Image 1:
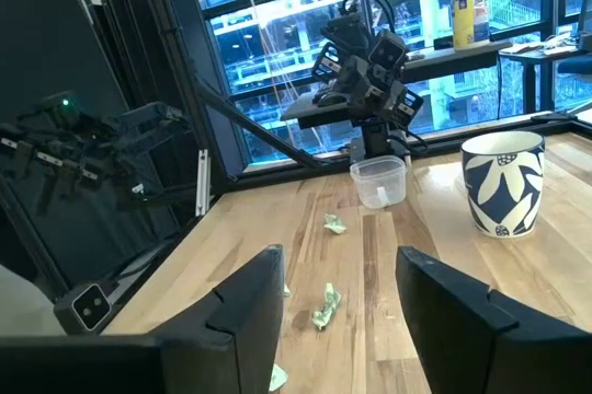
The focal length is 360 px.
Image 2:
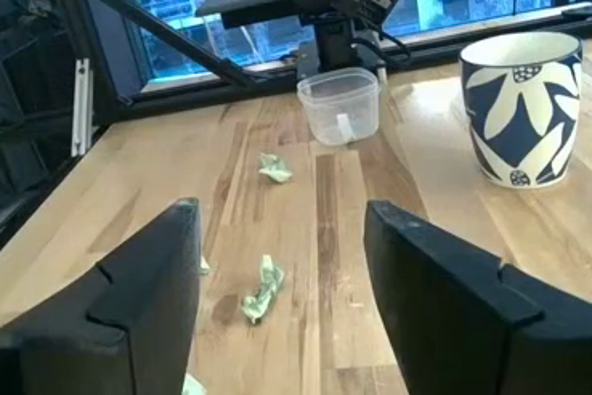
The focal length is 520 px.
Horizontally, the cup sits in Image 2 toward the right.
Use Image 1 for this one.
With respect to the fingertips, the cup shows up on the right side of the frame.
